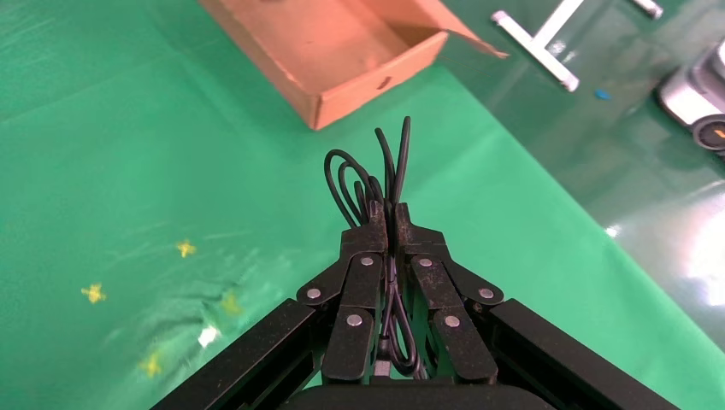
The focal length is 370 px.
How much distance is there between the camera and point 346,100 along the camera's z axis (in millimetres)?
343

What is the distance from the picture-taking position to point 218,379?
0.243ft

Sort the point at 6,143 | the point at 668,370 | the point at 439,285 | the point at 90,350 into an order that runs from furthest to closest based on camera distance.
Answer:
the point at 668,370 > the point at 6,143 > the point at 90,350 > the point at 439,285

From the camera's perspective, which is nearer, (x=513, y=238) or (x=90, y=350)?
(x=90, y=350)

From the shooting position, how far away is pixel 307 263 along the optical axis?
0.300 metres

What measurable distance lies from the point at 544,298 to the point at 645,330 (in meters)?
0.107

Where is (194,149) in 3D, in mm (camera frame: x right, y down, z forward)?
(-146, -52, 318)

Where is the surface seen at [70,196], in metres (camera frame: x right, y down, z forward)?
(-0.221, -0.009, 0.278)

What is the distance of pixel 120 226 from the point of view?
27.7 cm

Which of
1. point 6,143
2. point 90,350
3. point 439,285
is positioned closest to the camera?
point 439,285

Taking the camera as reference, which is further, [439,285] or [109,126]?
[109,126]

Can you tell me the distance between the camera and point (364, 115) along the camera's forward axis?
1.237 ft

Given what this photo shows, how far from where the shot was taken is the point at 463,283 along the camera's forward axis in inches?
4.11

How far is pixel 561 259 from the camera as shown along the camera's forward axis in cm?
35.8

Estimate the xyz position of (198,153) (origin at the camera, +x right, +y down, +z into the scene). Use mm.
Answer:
(-142, -48, 317)

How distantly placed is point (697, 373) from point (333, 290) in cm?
41.5

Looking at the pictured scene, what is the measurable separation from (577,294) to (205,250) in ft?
1.082

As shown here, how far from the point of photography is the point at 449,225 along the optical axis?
13.54 inches

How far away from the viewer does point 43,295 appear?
0.248m

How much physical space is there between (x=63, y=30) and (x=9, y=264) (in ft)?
0.726

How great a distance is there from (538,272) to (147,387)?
1.068 ft

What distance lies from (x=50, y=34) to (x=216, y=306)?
294 millimetres
